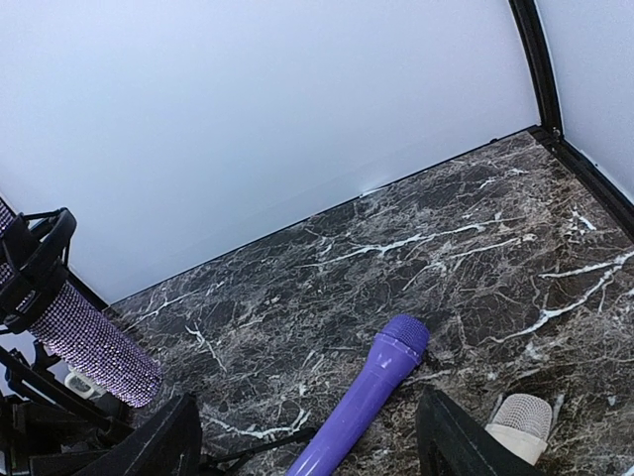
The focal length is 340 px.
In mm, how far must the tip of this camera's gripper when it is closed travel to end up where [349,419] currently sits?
194

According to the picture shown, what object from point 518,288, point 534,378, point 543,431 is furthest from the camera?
point 518,288

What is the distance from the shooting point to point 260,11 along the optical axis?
0.416 meters

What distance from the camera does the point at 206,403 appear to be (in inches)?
15.73

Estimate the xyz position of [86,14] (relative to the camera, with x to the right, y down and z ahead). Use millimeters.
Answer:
(-378, -382, 405)

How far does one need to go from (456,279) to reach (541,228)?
4.70 inches

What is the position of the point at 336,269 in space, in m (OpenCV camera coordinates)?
(0.039, 0.042, 0.465)

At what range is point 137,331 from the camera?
641mm

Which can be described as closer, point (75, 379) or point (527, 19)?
point (527, 19)

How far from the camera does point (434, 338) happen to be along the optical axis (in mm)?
310

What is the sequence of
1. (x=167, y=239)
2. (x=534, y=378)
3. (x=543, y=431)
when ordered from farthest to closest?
(x=167, y=239)
(x=534, y=378)
(x=543, y=431)

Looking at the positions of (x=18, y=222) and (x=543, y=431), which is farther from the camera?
(x=543, y=431)

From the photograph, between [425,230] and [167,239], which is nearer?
[425,230]

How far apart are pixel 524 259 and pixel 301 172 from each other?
38.7 cm

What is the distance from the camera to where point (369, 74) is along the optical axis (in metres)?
0.465

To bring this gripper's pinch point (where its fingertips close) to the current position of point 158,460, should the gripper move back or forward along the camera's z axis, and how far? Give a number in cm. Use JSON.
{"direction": "back", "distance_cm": 3.0}

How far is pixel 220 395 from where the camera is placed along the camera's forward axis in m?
0.398

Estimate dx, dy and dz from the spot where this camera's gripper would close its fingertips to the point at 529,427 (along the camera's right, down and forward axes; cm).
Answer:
(14.7, 7.4, 7.4)

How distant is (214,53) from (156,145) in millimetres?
206

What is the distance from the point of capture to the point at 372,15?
16.07 inches

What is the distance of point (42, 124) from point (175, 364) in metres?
0.566

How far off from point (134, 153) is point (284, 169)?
0.294m

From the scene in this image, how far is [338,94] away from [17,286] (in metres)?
0.482

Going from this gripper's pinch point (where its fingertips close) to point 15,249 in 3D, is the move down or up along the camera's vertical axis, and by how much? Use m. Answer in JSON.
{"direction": "up", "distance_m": 0.047}

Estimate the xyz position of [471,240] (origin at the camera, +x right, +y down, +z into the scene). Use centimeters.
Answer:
(19.4, 0.2, 37.2)

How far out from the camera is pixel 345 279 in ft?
1.446

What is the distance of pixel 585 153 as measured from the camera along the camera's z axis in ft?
1.296
